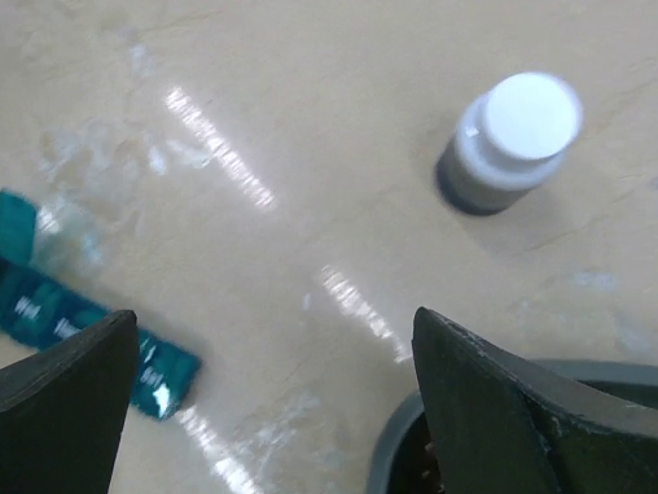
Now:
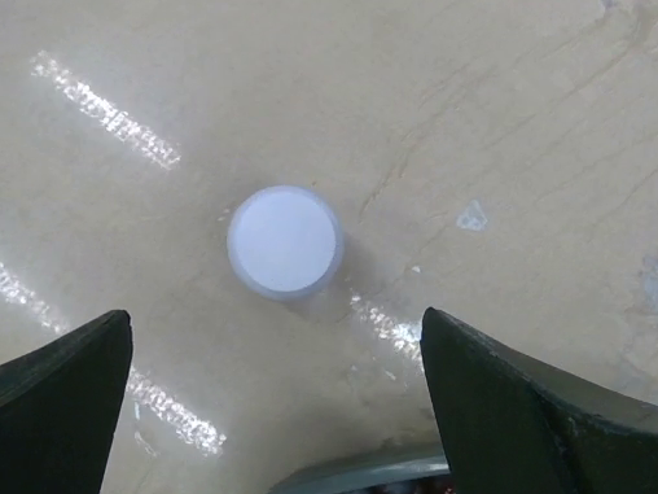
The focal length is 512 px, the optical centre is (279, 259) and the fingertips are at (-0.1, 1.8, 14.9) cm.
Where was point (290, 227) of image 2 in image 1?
[534, 103]
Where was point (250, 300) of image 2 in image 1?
[434, 218]
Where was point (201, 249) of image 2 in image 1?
[398, 166]
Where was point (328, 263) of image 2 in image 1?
[563, 143]
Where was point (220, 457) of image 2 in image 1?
[375, 360]
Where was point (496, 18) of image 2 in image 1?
out of view
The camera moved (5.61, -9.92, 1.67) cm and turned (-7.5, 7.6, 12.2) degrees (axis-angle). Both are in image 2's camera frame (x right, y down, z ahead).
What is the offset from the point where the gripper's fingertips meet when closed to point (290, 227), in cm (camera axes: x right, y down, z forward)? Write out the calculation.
In image 1: (534, 103)
Lens distortion: small
With the camera's turn undone = (534, 103) rotated by (7.5, -7.6, -12.2) degrees = (421, -8)
Shift in y = -8 − 227 = -235 px
Pixels from centre = -8 − 259 = -267 px
Depth = (focal length × move down − pixels from centre × move ahead) / shift = (512 × (-9.92) − (-267) × 1.67) / (-235) = (-5079.04 − (-445.89)) / (-235) = -4633.15 / (-235) = 19.7 cm
Right of the camera = (x − centre x) × depth / focal length = (290 − 279) × 19.7 / 512 = 0.4 cm
Down from the camera = (y − centre y) × depth / focal length = (227 − 259) × 19.7 / 512 = -1.2 cm
From the fingertips = (right, down, depth) − fingertips = (0.4, -1.2, 19.7) − (-0.1, 1.8, 14.9) = (0.5, -3.0, 4.8) cm
Would the fingertips close on that exact spot? no
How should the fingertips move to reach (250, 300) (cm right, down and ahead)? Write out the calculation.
In image 1: (434, 218)
Lens distortion: small
With the camera's turn undone = (434, 218) rotated by (7.5, -7.6, -12.2) degrees = (346, 127)
Shift in y = 127 − 300 = -173 px
Pixels from centre = 127 − 259 = -132 px
Depth = (focal length × move down − pixels from centre × move ahead) / shift = (512 × (-9.92) − (-132) × 1.67) / (-173) = (-5079.04 − (-220.44)) / (-173) = -4858.6 / (-173) = 28.1 cm
Right of the camera = (x − centre x) × depth / focal length = (250 − 279) × 28.1 / 512 = -1.6 cm
Down from the camera = (y − centre y) × depth / focal length = (300 − 259) × 28.1 / 512 = 2.3 cm
From the fingertips = (right, down, depth) − fingertips = (-1.6, 2.3, 28.1) − (-0.1, 1.8, 14.9) = (-1.5, 0.5, 13.2) cm
Would the fingertips close on that exact spot? no
